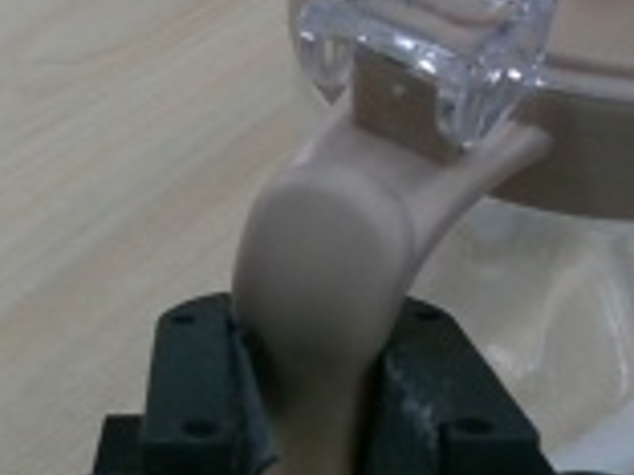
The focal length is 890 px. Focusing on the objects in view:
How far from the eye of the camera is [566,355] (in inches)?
7.03

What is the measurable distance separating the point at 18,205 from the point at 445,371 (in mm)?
147

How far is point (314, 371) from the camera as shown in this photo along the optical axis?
99 mm

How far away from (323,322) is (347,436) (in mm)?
16

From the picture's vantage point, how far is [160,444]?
0.248 feet

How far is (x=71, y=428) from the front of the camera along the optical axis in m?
0.168

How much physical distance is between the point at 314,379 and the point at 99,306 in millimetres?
100

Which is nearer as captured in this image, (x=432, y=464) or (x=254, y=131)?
(x=432, y=464)

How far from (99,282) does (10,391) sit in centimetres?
3.2

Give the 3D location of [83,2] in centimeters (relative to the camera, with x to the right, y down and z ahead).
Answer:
(-7.1, -7.1, 26.5)

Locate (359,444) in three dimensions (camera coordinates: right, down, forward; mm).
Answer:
(5, 25, 104)

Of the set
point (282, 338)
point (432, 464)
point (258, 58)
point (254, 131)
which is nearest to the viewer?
point (432, 464)

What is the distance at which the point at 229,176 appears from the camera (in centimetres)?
21.5

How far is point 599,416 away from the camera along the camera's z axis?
0.559ft

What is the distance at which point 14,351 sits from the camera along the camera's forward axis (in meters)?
0.180

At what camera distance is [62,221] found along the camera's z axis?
0.672 feet

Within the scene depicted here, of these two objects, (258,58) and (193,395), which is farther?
(258,58)

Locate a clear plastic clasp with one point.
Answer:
[428,42]
